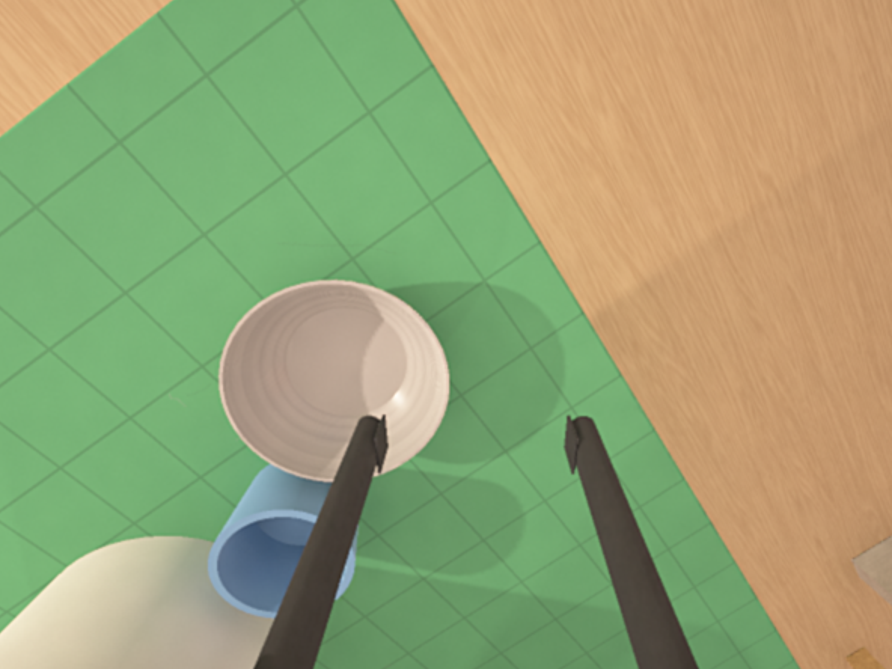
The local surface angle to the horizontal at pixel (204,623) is 87°.
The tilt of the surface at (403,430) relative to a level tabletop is 54°.
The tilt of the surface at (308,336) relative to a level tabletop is 0°.
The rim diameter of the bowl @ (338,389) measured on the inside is 10.3 centimetres.
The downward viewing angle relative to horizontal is 70°.
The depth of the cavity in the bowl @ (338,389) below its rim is 3.0 centimetres.
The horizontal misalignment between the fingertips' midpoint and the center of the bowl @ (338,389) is 6.0 centimetres.
